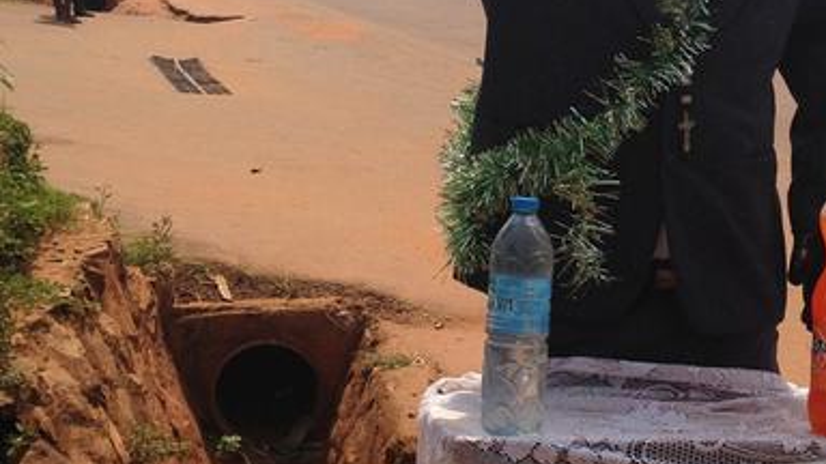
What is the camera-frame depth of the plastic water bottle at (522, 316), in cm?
235.7
